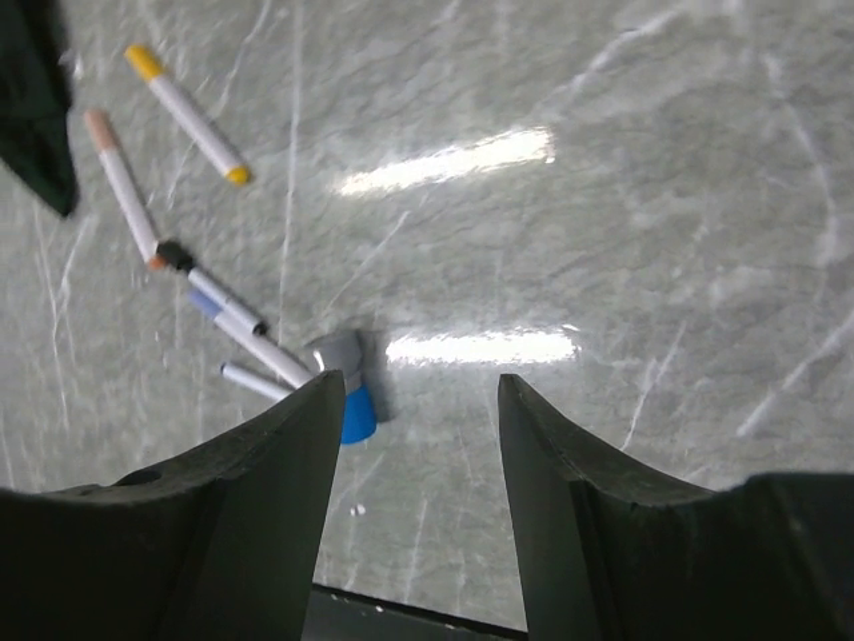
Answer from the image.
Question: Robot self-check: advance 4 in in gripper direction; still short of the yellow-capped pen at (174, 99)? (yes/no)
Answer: yes

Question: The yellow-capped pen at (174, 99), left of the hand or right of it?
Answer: left

